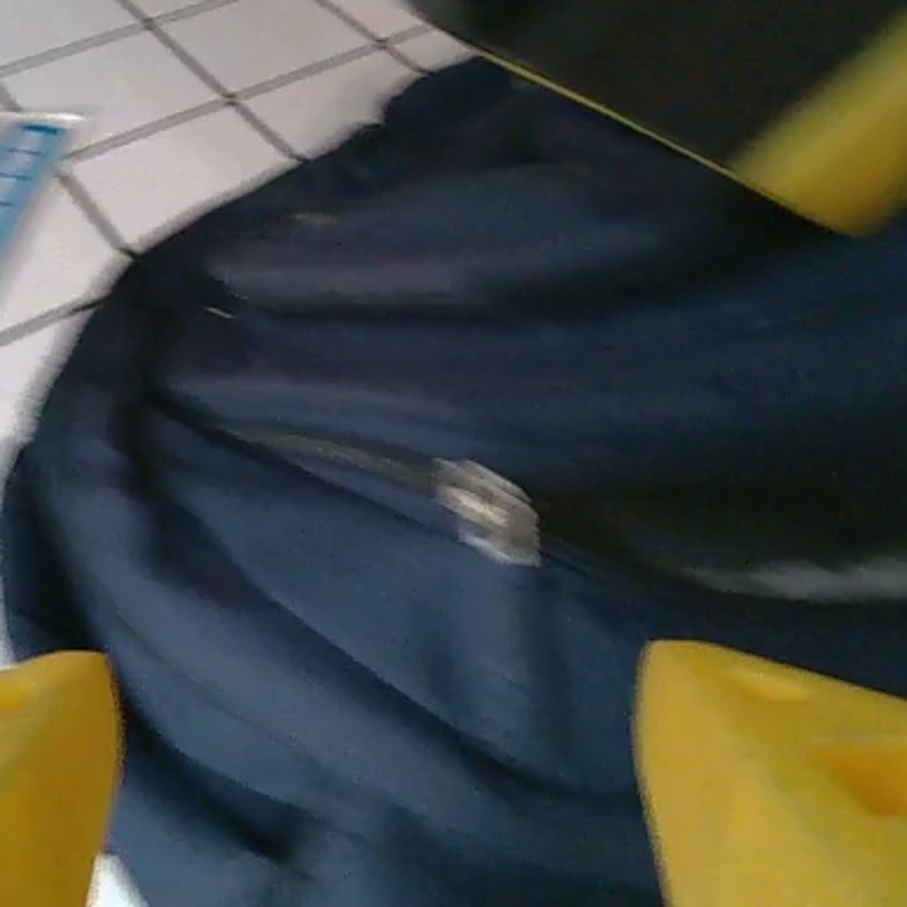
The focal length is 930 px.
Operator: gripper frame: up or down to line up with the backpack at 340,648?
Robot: down
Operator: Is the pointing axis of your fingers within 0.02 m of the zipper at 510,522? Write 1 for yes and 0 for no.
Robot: 0
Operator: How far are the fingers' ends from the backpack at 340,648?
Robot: roughly 0.084 m
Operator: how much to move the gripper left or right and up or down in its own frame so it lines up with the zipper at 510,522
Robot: right by 0.025 m, down by 0.026 m
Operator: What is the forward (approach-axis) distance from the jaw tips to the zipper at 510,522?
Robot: roughly 0.064 m
